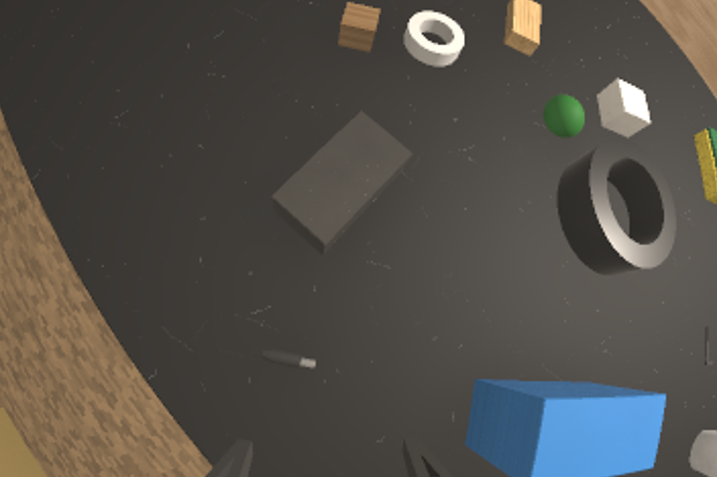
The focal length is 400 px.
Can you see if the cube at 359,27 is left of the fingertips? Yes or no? no
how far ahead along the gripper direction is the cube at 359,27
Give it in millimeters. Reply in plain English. The forward distance from the fingertips along the gripper's axis to the cube at 359,27 is 208 mm.
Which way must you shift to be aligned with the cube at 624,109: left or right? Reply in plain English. The cube at 624,109 lies to the gripper's right.
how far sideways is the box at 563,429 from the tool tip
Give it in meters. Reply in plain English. I need to move sideways to line up with the box at 563,429, and the move is 0.132 m to the right.
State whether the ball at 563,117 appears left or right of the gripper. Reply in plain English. The lateral correction needed for the ball at 563,117 is to the right.
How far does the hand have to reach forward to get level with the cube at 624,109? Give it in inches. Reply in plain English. In the pointing direction, the distance still to close between the jaws and the cube at 624,109 is 7.8 in.
